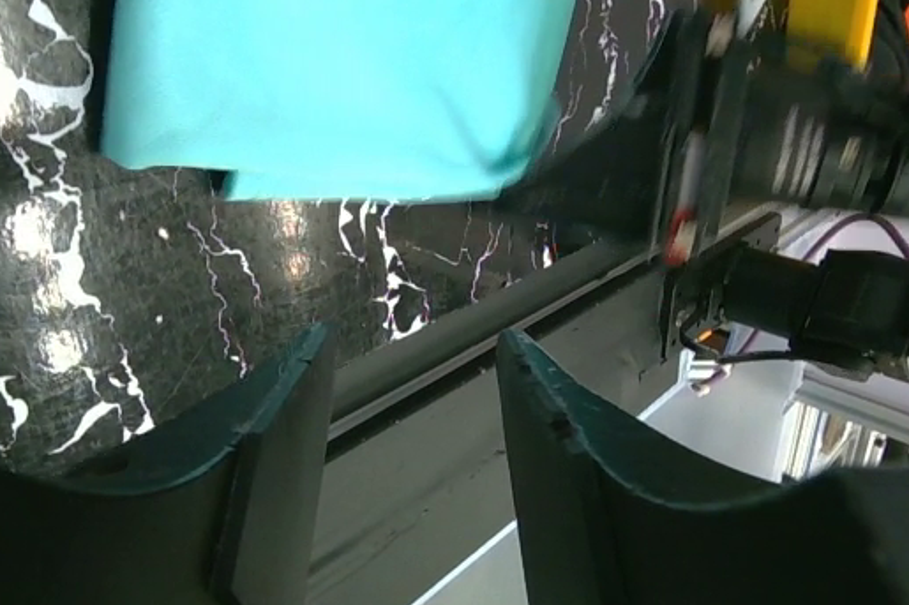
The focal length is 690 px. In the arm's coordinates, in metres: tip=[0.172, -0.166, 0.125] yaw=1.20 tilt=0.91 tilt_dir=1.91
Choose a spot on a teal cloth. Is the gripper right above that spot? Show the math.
Teal cloth: at (345, 4)
Going straight down, the gripper lands at: (173, 225)
Offset right in the image ≈ 0.056 m
Offset up in the image ≈ 0.071 m
Image right, in the arm's axes = (cos(yaw), sin(yaw)) = (cos(1.20), sin(1.20)) = (0.362, 0.932)
Image up, in the arm's axes = (-sin(yaw), cos(yaw)) = (-0.932, 0.362)
Move = offset right · image right + offset up · image up = 0.056 · (0.362, 0.932) + 0.071 · (-0.932, 0.362) = (-0.046, 0.078) m
New position = tip + move = (0.172, -0.166) + (-0.046, 0.078) = (0.126, -0.088) m
Distance to move = √((-0.046)² + 0.078²) = 0.091 m
Lined up (within 0.02 m)? 0.091 ≥ 0.02, so no
